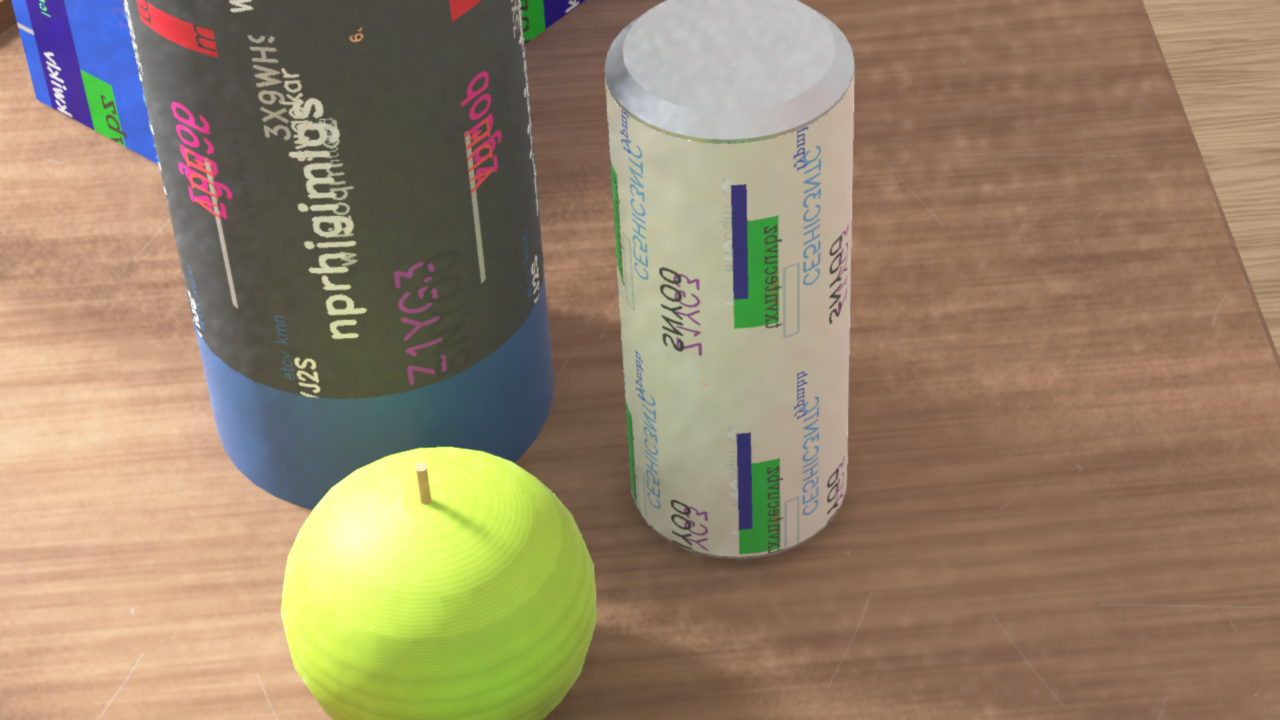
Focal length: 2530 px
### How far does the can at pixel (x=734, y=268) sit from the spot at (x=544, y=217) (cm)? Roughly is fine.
17

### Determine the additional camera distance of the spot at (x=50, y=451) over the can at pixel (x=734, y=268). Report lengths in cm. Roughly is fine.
10

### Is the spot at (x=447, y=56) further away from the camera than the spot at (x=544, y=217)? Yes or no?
No.

